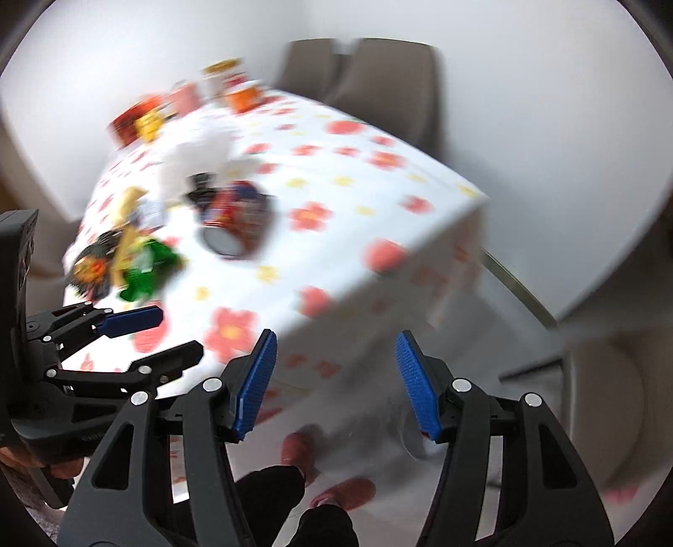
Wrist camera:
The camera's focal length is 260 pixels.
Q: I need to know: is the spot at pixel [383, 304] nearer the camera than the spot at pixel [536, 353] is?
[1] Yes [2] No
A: [1] Yes
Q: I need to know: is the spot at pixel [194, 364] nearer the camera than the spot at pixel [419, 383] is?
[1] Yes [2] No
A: [2] No
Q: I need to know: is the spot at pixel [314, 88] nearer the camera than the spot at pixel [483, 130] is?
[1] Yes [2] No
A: [2] No
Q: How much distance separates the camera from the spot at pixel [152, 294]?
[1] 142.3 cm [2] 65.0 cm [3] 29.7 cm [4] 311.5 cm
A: [3] 29.7 cm
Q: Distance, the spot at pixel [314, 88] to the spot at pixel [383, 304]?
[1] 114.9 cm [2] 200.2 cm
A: [1] 114.9 cm
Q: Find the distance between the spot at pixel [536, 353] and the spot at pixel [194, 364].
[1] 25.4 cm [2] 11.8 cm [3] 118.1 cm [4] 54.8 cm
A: [3] 118.1 cm
